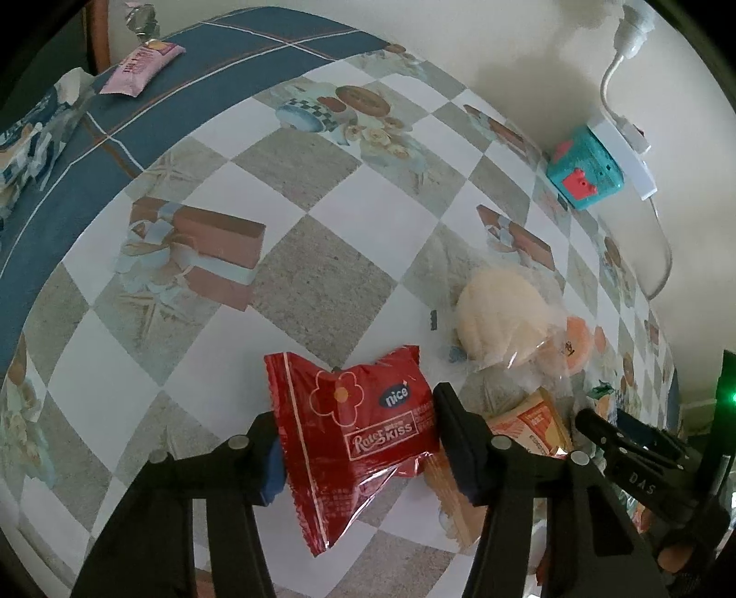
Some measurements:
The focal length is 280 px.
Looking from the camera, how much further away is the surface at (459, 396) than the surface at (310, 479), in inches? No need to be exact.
3 inches
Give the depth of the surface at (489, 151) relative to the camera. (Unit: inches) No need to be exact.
9 inches
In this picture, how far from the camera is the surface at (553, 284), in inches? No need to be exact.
8 inches
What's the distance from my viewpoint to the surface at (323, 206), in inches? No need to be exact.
6 inches
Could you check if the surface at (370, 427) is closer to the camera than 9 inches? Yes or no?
Yes
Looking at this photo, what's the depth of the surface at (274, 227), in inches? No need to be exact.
6 inches
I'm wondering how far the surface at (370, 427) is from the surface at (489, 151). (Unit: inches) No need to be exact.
11 inches
